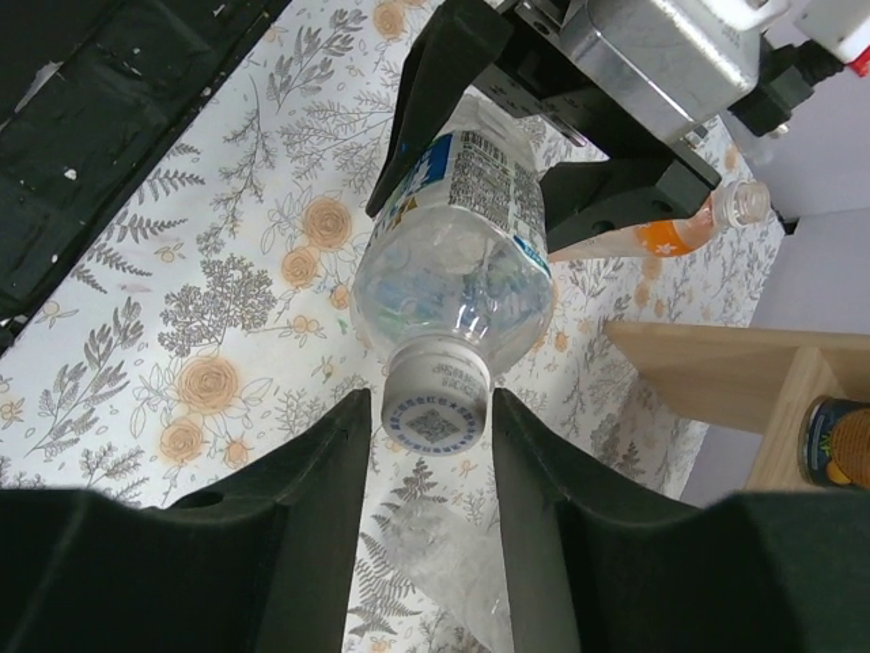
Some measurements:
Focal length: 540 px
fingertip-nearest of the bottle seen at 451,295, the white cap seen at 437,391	The white cap.
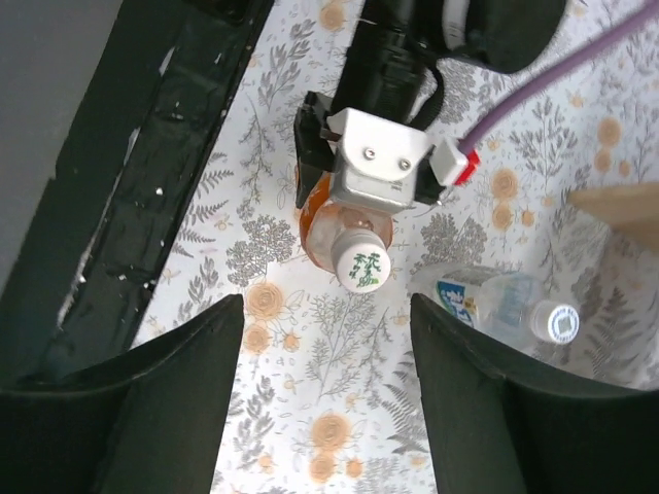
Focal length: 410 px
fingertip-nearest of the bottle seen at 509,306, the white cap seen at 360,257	The white cap.
